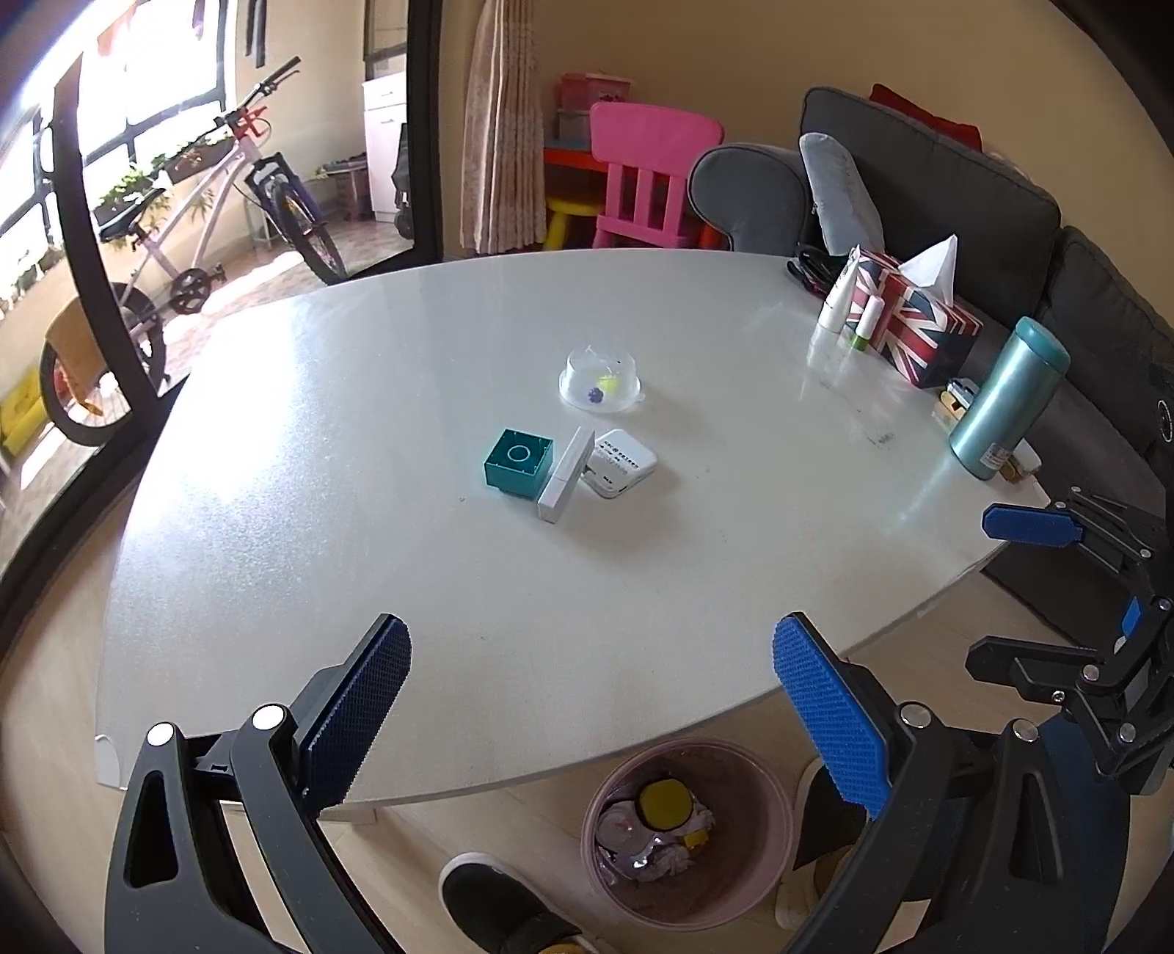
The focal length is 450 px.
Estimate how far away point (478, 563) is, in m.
0.235
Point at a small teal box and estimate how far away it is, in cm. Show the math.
Location: (518, 459)
Edge pixels: (488, 455), (549, 472)
Apparent size = sqrt((549 - 488)^2 + (472 - 455)^2) = 63 px
Actual size ≈ 3.8 cm
Depth = focal length * actual size / apparent size = 450 * 3.8 / 63 = 27.1 cm
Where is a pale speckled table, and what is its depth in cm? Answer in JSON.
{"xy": [352, 470], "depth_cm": 26.8}
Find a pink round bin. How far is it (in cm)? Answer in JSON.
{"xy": [689, 834], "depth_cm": 46.9}
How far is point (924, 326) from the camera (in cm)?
37.0
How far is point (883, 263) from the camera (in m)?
0.408
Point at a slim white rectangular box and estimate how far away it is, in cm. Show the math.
Location: (564, 474)
Edge pixels: (543, 519), (589, 429)
Apparent size = sqrt((589 - 543)^2 + (519 - 429)^2) = 101 px
Actual size ≈ 6.0 cm
Depth = focal length * actual size / apparent size = 450 * 6.0 / 101 = 26.7 cm
